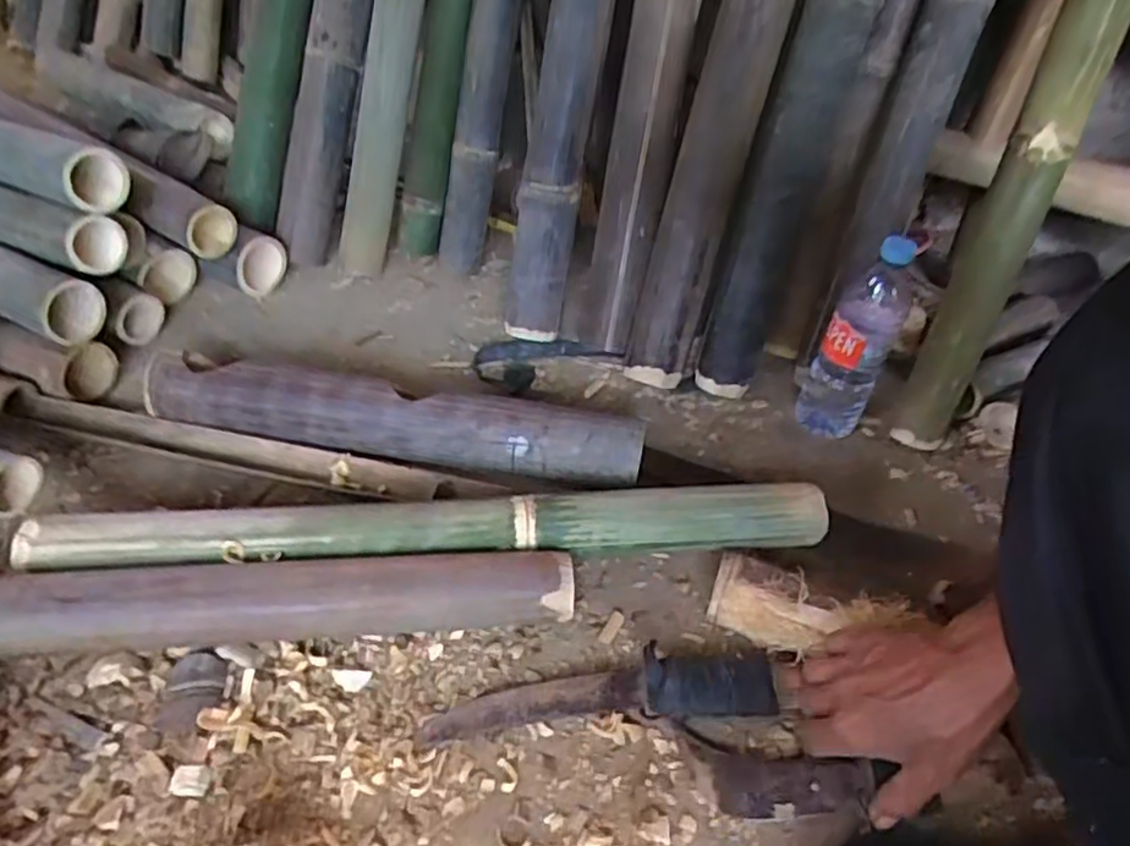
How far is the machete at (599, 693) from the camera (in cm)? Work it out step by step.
Edge pixels: (427, 720), (779, 693)
Actual span ≈ 27.2 cm
Span in the image = √((779 - 427)² + (720 - 693)²) = 353 px
Focal length ≈ 750 px
Depth = focal length · actual span / span in the image = 750 · 27.2 / 353 = 57.8 cm
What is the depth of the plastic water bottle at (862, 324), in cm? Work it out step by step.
Edge pixels: (906, 236), (815, 433)
Actual span ≈ 23.5 cm
Span in the image = √((906 - 815)² + (433 - 236)²) = 217 px
Depth = focal length · actual span / span in the image = 750 · 23.5 / 217 = 81.2 cm
